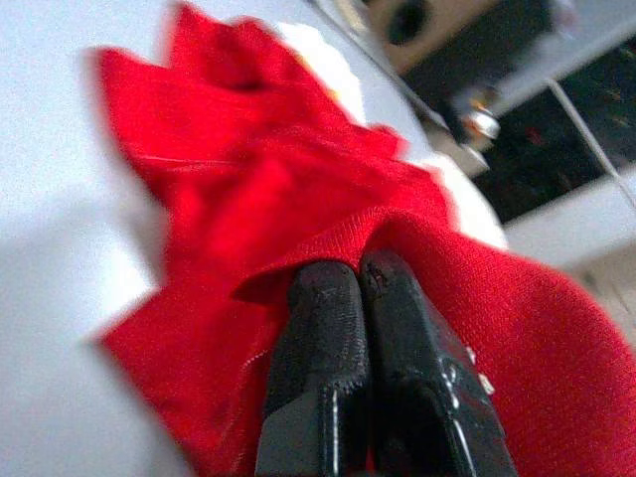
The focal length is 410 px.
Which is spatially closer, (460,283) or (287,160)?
(460,283)

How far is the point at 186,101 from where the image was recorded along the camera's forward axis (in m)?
0.240

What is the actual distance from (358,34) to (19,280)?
766mm

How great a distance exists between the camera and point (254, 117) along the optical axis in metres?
0.270

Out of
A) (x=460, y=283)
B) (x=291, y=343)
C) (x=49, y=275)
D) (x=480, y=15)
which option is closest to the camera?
(x=291, y=343)

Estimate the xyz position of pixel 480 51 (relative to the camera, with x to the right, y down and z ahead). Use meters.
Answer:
(0.354, -0.418, 0.882)

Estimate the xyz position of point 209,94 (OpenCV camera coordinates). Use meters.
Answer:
(-0.071, -0.094, 0.259)

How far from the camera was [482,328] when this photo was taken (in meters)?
0.092

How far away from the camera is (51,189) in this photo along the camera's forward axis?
0.158 m

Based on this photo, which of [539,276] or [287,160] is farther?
[287,160]

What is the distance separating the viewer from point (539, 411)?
0.083 metres

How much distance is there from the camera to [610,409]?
0.264 feet

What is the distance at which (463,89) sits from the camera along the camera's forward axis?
3.220 feet

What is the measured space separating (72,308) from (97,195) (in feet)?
0.175

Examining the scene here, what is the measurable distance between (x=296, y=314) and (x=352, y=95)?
17.54 inches

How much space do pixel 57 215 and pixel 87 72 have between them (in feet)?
0.283

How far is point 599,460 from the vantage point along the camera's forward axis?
0.246 ft

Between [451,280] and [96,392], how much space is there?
0.123 meters

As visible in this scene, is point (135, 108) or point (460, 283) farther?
point (135, 108)

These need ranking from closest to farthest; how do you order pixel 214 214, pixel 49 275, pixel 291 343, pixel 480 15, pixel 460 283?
pixel 291 343
pixel 460 283
pixel 49 275
pixel 214 214
pixel 480 15

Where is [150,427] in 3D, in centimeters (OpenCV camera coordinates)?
(-6.1, 6.8, 14.5)

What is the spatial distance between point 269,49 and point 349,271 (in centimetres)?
29.6

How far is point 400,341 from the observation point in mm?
63
